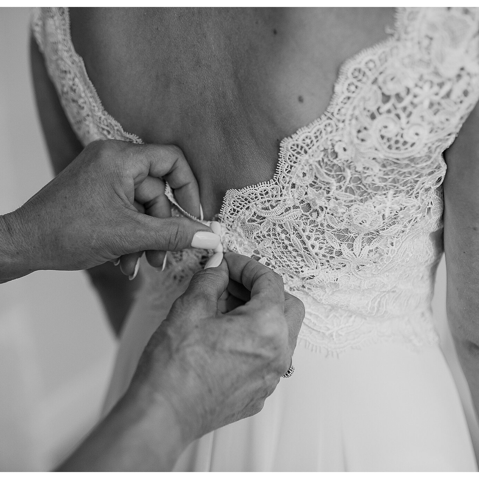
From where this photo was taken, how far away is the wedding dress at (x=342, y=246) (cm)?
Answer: 42.0 centimetres
